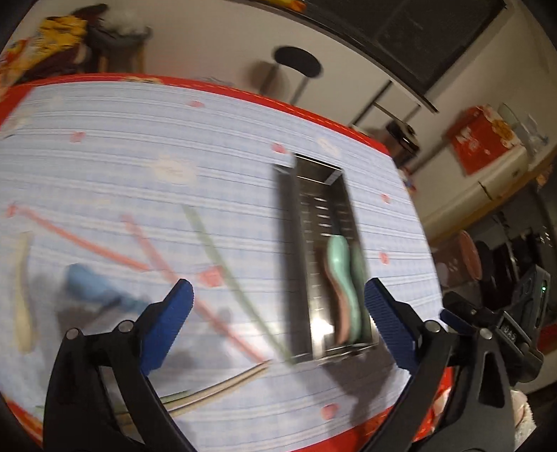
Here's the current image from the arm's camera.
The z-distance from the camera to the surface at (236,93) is 413 millimetres.
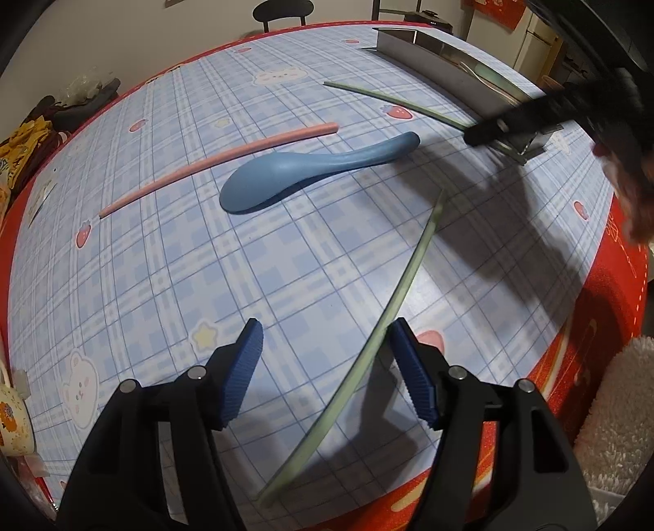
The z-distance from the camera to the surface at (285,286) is 135 millimetres.
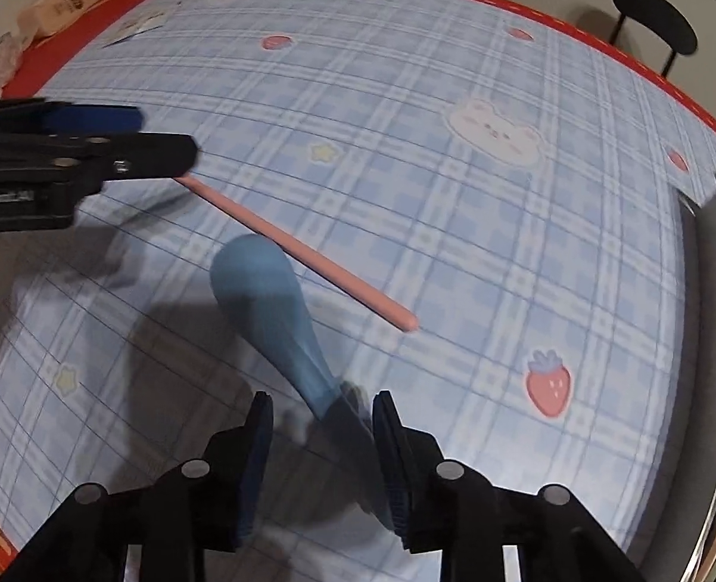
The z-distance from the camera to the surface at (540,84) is 228 millimetres.
